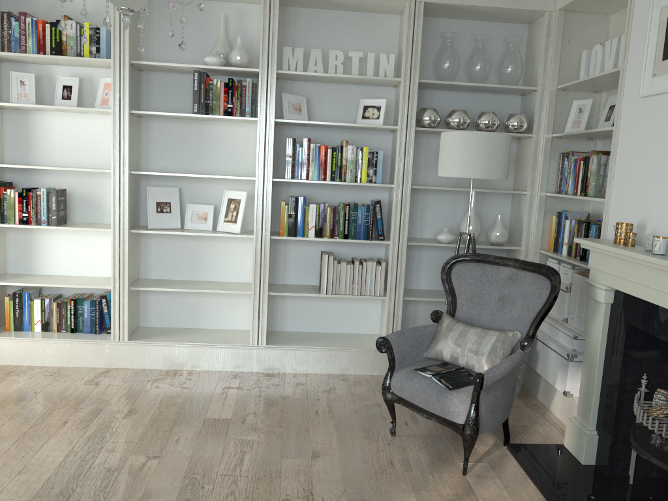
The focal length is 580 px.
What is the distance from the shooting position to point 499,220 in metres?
4.24

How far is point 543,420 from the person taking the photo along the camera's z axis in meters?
3.60

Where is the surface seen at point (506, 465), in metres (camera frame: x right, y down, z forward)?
(0.90, 1.12, 3.01)

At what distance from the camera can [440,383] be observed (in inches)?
117

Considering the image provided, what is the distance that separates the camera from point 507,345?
3080mm

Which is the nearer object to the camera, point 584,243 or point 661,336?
point 661,336

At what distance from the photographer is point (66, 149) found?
167 inches

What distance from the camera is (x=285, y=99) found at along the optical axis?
406cm

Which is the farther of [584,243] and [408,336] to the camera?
[408,336]

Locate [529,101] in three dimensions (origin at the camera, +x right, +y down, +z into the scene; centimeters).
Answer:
(144, -110, 426)

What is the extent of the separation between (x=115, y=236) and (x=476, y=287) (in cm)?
244

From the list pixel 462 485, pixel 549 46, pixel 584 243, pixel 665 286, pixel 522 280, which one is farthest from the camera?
pixel 549 46

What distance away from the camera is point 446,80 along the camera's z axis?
13.7 ft

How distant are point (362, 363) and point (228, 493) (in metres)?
1.77

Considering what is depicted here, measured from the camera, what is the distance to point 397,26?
428 centimetres

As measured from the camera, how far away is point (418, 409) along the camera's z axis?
3070 mm

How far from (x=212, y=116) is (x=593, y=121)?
8.70 ft

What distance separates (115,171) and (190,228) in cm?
65

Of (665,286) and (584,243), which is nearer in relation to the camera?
(665,286)

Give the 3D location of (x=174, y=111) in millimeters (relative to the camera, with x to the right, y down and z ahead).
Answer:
(-1173, -1024, 4255)

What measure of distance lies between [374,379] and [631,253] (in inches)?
82.5

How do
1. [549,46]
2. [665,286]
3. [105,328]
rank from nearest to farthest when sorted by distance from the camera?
1. [665,286]
2. [549,46]
3. [105,328]

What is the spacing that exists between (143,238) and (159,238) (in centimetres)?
12
